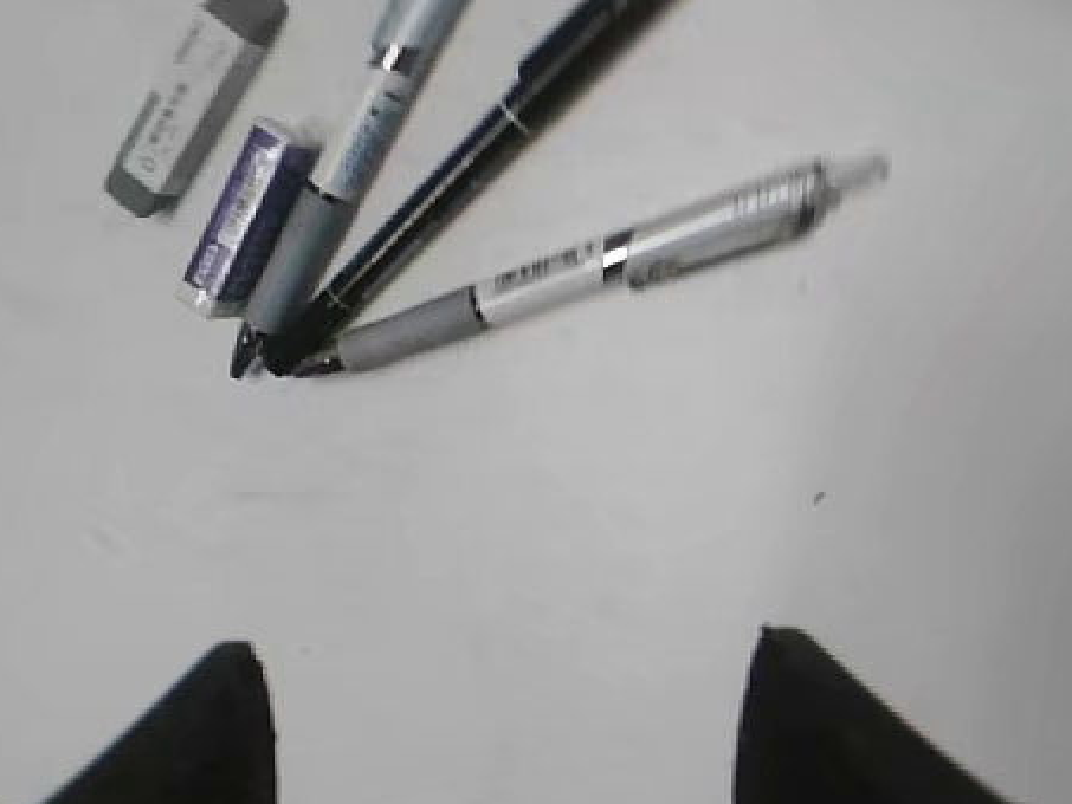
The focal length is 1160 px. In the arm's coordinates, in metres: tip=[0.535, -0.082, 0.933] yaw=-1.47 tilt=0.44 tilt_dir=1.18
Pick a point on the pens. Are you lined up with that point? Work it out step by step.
Pens: at (562, 258)
Going straight down, the gripper lands at: (755, 457)
Error right in the image ≈ -0.047 m
Error up in the image ≈ 0.044 m
Image right, in the arm's axes = (cos(yaw), sin(yaw)) = (cos(-1.47), sin(-1.47)) = (0.101, -0.995)
Image up, in the arm's axes = (-sin(yaw), cos(yaw)) = (0.995, 0.101)
Move = error right · image right + error up · image up = -0.047 · (0.101, -0.995) + 0.044 · (0.995, 0.101) = (0.039, 0.051) m
Goal = tip + move = (0.535, -0.082) + (0.039, 0.051) = (0.574, -0.031) m
Distance to move = √(0.039² + 0.051²) = 0.064 m
Lined up (within 0.02 m)? 0.064 ≥ 0.02, so no
